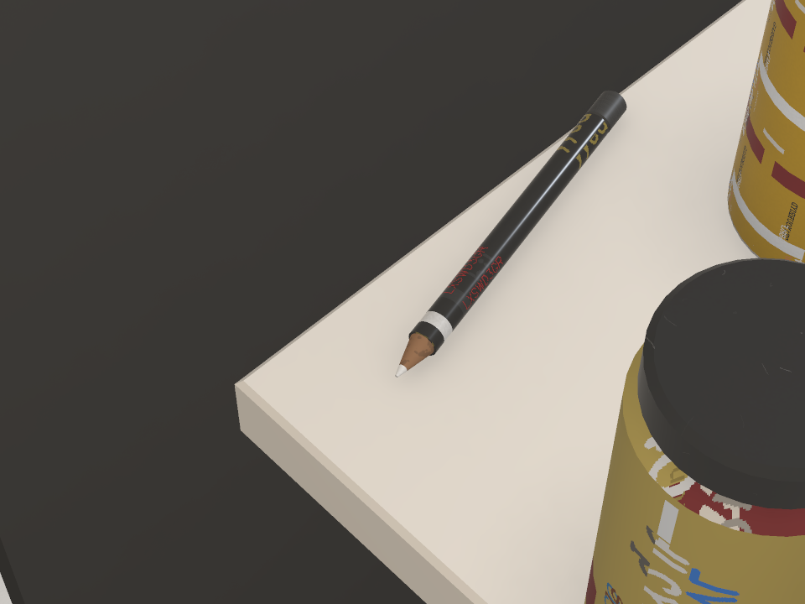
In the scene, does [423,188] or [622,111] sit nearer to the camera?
[622,111]

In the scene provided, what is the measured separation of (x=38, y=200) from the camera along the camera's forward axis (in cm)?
76.2

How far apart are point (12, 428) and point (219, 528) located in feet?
0.833

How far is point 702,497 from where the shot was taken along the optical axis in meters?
0.369

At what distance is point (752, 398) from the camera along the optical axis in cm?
36.4

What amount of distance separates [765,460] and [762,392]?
0.054 ft

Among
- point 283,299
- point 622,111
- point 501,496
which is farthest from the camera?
point 283,299

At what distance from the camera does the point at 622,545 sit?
16.05 inches

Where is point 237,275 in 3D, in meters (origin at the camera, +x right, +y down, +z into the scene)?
(-0.086, -0.014, 0.918)

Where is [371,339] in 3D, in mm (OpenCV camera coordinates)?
(-10, 11, 537)

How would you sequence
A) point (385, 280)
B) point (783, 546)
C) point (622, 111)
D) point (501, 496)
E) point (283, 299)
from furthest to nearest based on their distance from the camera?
point (283, 299) > point (622, 111) > point (385, 280) > point (501, 496) > point (783, 546)

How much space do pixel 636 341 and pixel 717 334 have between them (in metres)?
0.164

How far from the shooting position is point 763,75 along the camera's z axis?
51.0 cm

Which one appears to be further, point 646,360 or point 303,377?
point 303,377

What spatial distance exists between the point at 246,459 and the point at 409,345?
540mm

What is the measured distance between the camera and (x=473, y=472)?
20.02 inches

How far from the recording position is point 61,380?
33.80 inches

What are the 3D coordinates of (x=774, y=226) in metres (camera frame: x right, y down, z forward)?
(0.113, -0.023, 0.535)

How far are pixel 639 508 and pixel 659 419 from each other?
3.1 centimetres

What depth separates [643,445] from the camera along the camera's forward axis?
378 mm

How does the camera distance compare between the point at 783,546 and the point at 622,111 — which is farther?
the point at 622,111

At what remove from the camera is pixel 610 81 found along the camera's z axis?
1100 millimetres

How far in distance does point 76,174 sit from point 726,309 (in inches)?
17.74
